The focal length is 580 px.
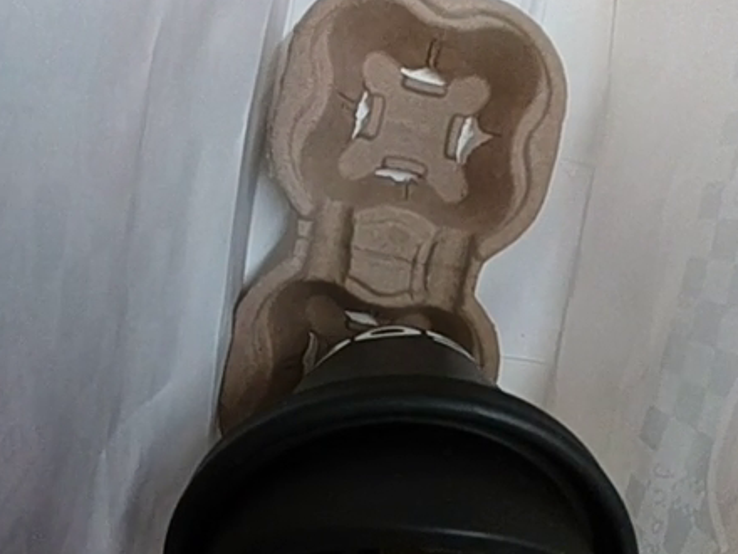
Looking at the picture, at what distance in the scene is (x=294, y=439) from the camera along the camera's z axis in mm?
85

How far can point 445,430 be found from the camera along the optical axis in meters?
0.086

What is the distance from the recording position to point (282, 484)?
0.081 meters

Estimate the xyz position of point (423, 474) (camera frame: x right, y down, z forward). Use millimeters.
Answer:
(8, 28, 78)

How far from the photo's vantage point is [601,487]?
85 mm

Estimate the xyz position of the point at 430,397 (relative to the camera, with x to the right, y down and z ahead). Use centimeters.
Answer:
(0.9, 1.8, 8.5)

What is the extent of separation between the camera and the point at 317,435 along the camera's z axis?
3.38 inches

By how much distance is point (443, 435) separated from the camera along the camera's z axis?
86 mm

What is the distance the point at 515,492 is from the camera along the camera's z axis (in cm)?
7.8

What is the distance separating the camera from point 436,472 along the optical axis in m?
0.078

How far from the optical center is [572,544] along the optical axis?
7.3 centimetres

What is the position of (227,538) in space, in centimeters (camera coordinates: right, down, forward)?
(-2.1, 3.8, 7.7)

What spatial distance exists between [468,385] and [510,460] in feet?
0.044
